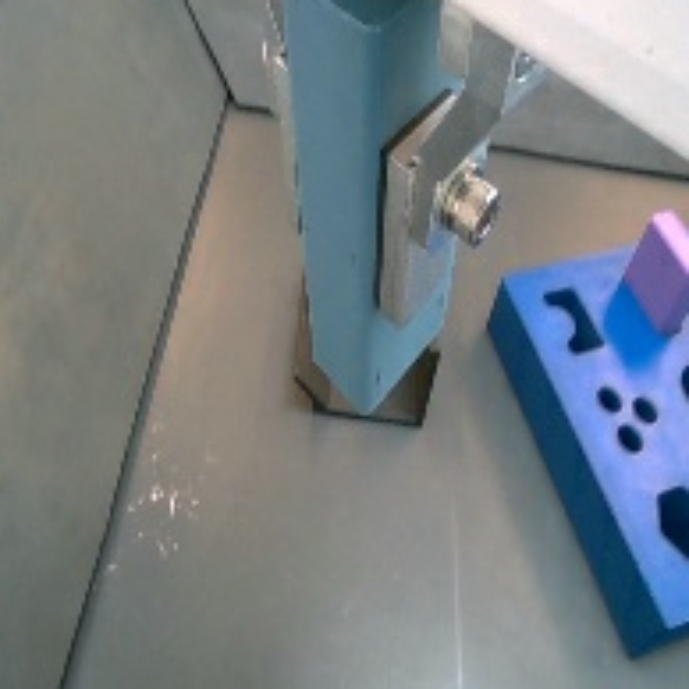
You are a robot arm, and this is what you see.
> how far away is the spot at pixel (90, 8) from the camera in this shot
50.6 centimetres.
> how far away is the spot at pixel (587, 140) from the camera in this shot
63.0 centimetres.
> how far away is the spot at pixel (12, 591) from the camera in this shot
32.6 centimetres.
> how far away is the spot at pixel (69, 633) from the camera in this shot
34.5 centimetres.
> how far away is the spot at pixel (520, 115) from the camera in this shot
62.8 centimetres.
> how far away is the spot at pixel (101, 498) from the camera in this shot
38.6 centimetres.
